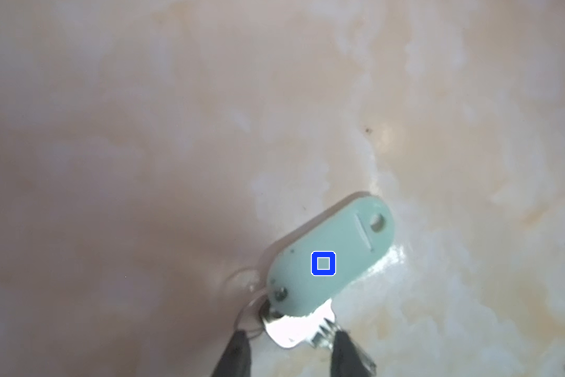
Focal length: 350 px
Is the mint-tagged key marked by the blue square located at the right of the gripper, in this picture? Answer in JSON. {"value": true}
